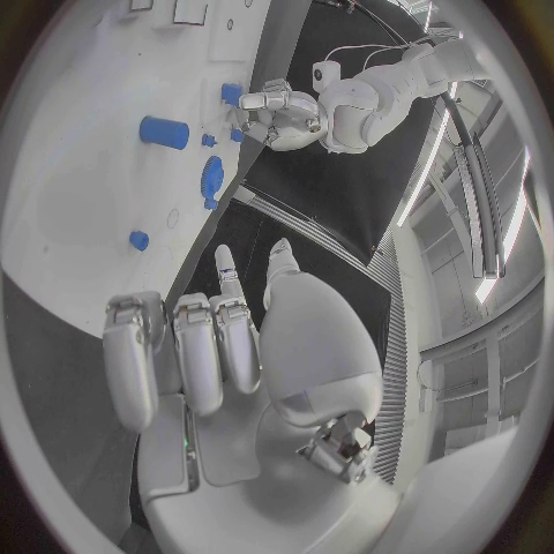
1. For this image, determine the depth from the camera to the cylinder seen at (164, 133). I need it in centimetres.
7.8
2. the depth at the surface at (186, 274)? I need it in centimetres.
29.3
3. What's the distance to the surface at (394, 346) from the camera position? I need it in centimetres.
115.2
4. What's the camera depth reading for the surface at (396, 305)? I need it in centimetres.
133.8
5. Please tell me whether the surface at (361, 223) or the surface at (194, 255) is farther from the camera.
surface at (361, 223)
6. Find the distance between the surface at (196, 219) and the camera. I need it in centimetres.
26.0
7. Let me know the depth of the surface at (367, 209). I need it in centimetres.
104.9
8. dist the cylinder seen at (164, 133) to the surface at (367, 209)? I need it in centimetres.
132.5
